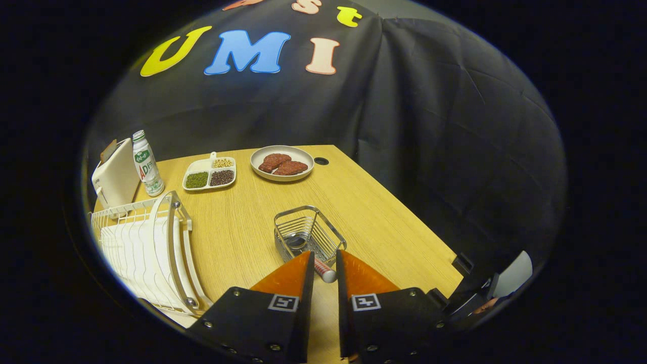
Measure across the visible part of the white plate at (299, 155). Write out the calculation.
True size ~ 20.8 cm
Opposite edges: (250, 163), (314, 163)
Size in pixels = 314 - 250 = 64 px
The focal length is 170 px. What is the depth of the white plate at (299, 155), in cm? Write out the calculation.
Depth = focal length * true size / size in pixels = 170 * 20.8 / 64 = 55.2 cm
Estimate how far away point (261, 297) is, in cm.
6.2
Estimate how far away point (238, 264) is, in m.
0.22
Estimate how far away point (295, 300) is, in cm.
6.3
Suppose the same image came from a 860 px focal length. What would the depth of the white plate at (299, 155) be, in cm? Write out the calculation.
Depth = focal length * true size / size in pixels = 860 * 20.8 / 64 = 279.5 cm
